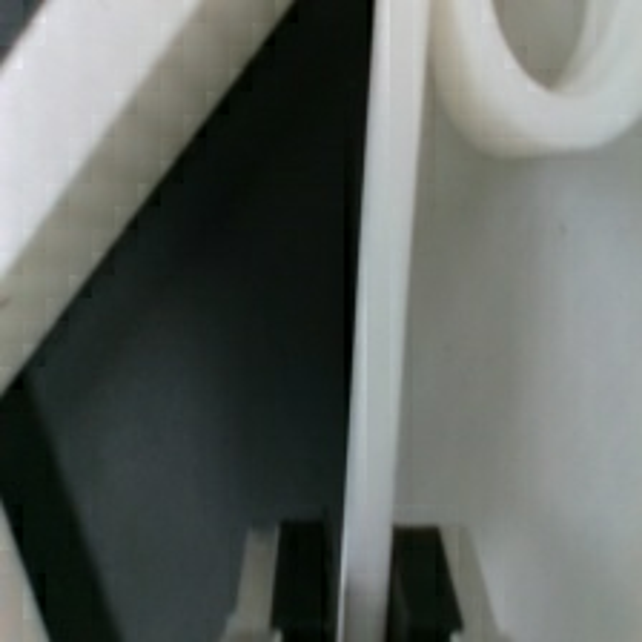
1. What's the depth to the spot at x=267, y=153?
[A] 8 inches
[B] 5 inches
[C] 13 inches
[B]
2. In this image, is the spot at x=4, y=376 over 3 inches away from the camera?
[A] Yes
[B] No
[A]
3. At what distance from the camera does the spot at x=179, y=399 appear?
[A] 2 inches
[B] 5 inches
[B]
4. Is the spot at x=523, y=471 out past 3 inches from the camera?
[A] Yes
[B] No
[A]
